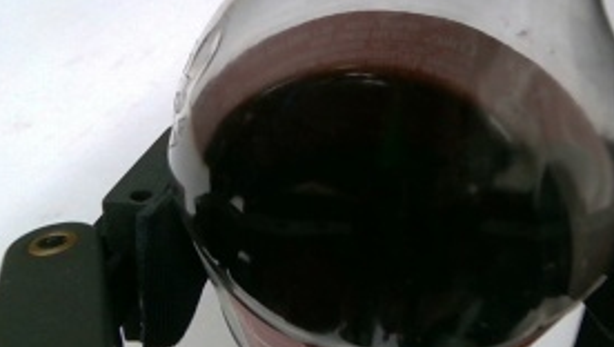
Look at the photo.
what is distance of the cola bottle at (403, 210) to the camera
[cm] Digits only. 6.1
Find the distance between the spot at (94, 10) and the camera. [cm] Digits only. 31.6
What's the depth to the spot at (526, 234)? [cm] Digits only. 6.3
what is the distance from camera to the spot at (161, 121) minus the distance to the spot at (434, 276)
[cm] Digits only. 20.0
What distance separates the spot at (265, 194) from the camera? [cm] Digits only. 6.6
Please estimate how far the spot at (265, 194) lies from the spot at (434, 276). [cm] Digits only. 2.5
